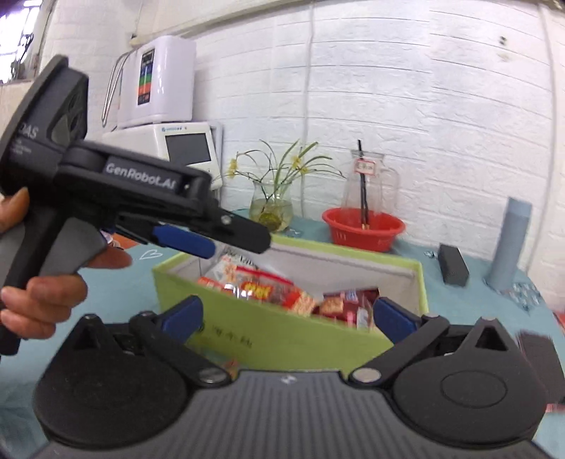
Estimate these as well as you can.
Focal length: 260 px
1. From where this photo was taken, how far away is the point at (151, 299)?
about 0.355 m
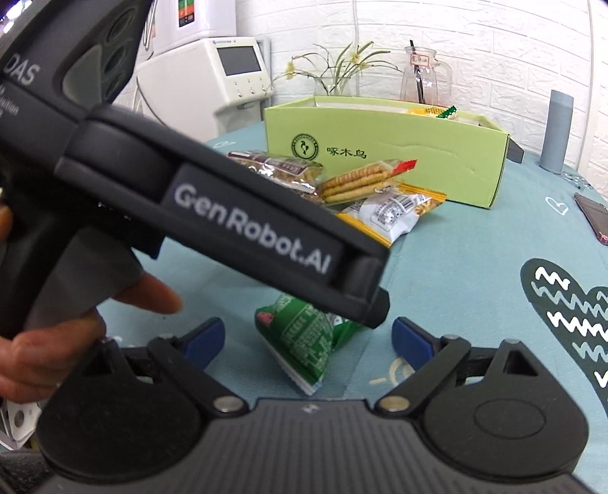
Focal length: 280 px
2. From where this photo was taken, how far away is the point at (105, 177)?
about 0.045 m
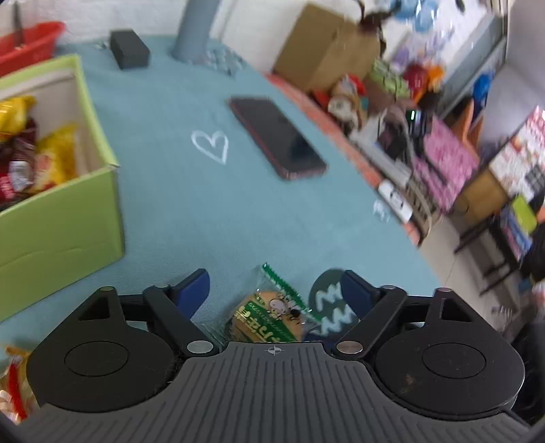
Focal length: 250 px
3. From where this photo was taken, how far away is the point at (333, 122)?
about 0.633 m
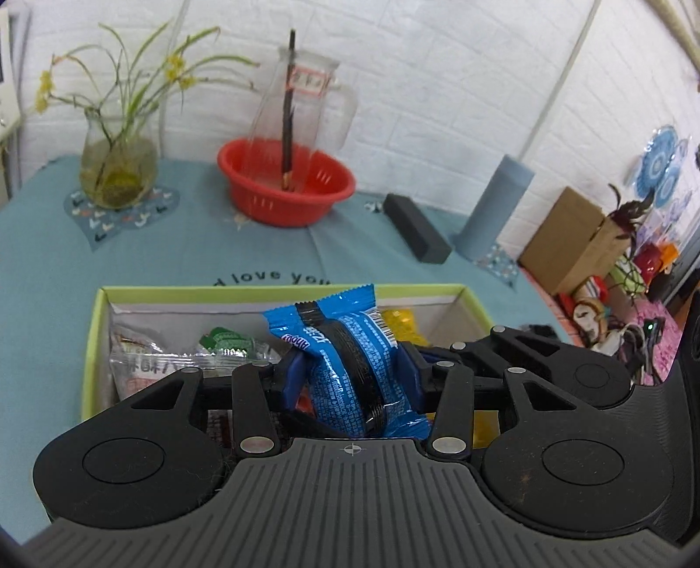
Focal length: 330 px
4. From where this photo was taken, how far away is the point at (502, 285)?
about 0.513 m
